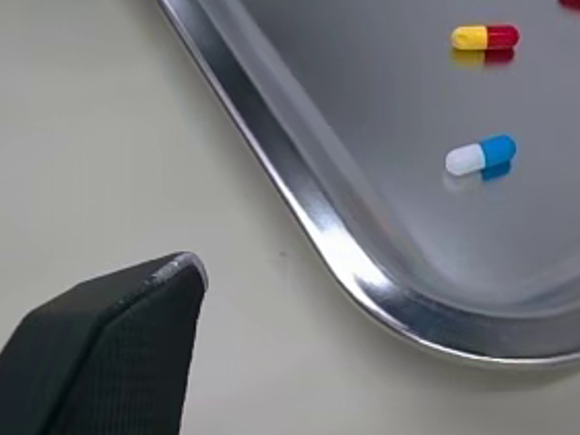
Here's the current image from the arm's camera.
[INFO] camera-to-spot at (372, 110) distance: 234 millimetres
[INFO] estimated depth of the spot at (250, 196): 222 millimetres
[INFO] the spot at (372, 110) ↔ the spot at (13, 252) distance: 103 millimetres
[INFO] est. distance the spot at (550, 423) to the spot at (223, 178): 108 millimetres
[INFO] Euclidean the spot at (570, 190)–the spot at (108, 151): 128 millimetres
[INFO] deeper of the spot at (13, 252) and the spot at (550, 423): The spot at (13, 252)
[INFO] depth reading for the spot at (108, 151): 234 millimetres
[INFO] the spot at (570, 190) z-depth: 214 millimetres
